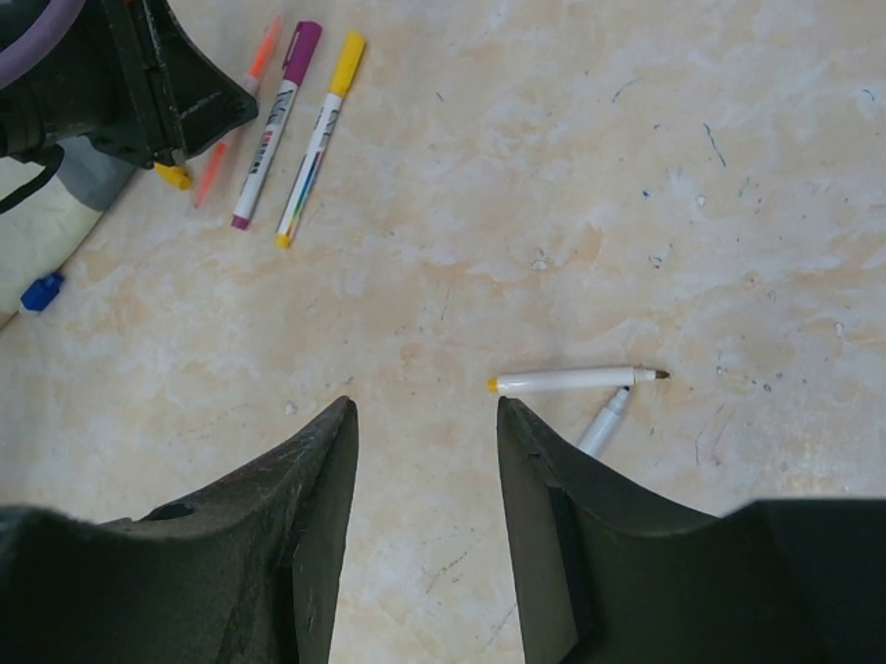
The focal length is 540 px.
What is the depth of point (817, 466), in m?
0.236
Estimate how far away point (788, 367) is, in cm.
24.3
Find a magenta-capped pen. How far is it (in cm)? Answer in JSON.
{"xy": [306, 38], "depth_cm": 34.3}
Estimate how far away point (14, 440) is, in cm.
40.8
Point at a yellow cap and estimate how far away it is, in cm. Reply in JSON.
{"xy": [355, 42], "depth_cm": 32.9}
